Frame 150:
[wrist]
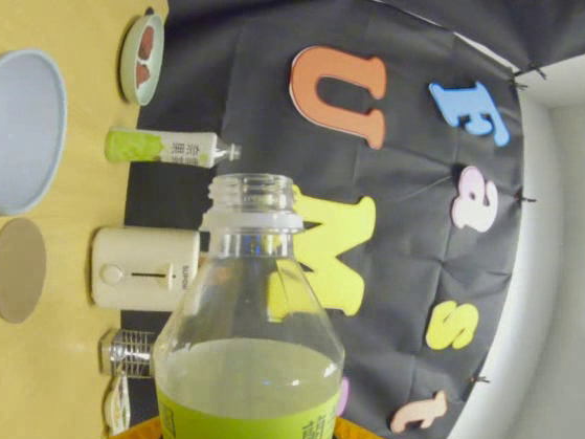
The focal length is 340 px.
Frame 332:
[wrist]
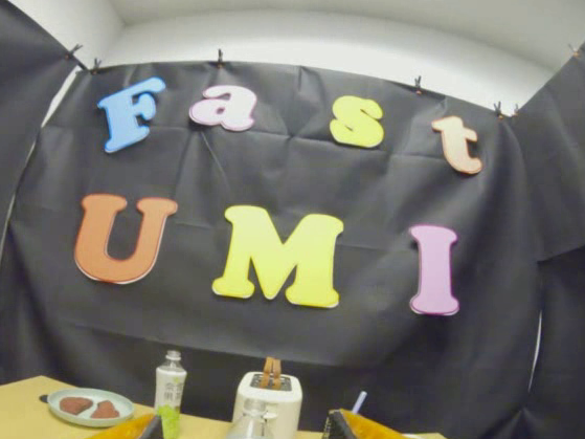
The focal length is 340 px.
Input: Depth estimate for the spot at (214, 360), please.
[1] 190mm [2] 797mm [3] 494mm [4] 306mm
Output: [2]
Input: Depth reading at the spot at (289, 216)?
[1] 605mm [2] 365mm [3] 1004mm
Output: [3]
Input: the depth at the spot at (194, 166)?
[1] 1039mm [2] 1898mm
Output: [1]
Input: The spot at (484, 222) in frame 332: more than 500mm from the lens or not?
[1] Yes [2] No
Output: [1]
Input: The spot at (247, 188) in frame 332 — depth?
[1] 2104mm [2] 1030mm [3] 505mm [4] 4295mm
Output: [2]
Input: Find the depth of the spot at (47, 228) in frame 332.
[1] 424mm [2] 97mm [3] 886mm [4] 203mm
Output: [3]
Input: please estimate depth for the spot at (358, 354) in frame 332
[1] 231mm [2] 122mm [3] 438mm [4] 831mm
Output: [4]
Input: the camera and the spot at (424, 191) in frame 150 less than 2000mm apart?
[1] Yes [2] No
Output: [1]
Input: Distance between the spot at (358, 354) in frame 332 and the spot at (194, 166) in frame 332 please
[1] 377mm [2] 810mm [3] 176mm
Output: [2]
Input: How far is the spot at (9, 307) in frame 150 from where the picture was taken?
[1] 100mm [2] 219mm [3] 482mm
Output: [2]
